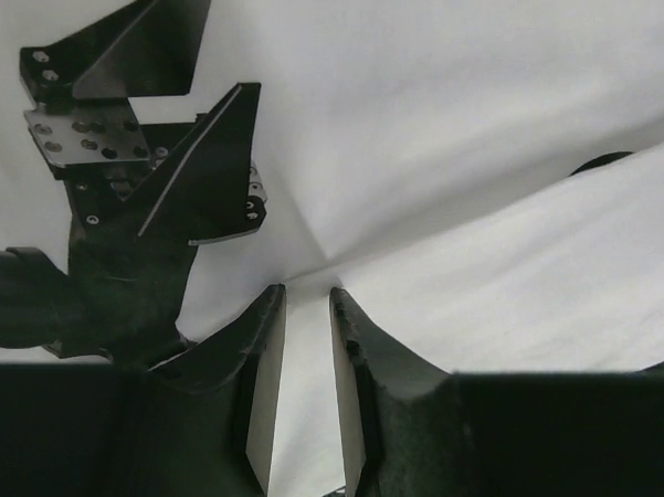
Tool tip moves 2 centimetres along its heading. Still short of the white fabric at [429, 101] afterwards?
yes
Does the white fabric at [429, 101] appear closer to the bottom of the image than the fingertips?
no
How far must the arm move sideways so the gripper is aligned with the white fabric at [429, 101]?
right 3.8 centimetres
